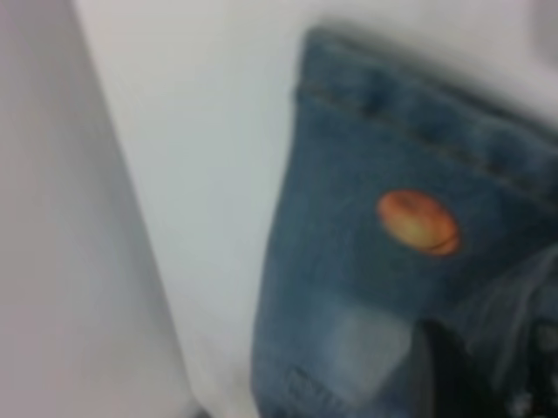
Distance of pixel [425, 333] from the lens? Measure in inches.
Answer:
approx. 4.5 inches
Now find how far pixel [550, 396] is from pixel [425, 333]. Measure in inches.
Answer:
approx. 1.2 inches
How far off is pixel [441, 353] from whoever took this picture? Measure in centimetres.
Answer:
approx. 10.5 centimetres
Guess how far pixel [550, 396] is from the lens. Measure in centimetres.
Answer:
approx. 11.4 centimetres
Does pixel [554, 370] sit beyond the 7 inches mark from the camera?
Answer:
nope
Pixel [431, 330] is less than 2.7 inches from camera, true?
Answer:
nope
